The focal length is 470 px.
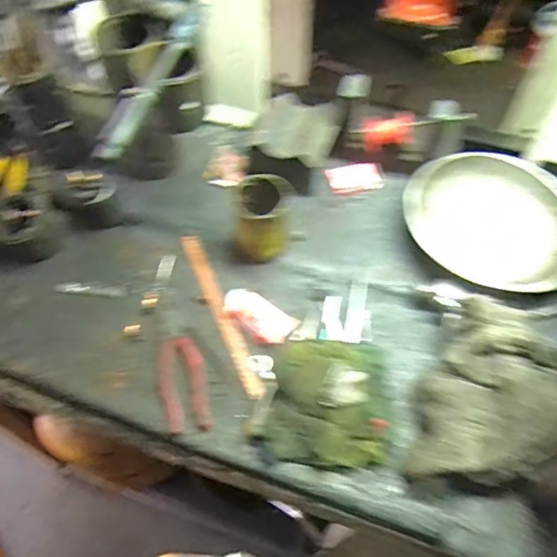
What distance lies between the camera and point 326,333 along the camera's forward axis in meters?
0.640

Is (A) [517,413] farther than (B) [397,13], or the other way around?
(B) [397,13]

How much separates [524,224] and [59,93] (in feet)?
2.398

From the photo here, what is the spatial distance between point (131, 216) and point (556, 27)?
0.936 metres

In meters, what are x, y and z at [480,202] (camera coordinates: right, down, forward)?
(0.303, -0.114, 0.711)

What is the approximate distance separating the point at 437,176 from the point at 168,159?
43.4 cm

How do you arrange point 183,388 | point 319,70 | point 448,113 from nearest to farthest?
point 183,388 < point 448,113 < point 319,70

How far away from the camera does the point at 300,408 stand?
559 millimetres

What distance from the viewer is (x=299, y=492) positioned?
55.6cm

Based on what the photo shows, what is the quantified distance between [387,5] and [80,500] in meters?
1.365

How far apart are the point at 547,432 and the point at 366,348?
0.219 metres

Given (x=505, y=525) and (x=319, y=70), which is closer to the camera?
(x=505, y=525)

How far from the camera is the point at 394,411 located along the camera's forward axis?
0.580 m

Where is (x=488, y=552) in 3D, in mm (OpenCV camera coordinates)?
(225, 293, 506)

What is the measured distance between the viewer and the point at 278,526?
1229 millimetres

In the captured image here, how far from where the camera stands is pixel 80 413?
0.625 meters

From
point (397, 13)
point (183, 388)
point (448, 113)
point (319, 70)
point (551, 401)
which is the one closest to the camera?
point (551, 401)

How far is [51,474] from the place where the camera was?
126.4cm

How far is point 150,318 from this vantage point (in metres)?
0.667

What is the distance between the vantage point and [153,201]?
760 millimetres

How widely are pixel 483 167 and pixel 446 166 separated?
0.200 ft

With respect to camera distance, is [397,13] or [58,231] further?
[397,13]

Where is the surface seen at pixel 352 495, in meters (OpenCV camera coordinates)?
(0.085, 0.251, 0.546)
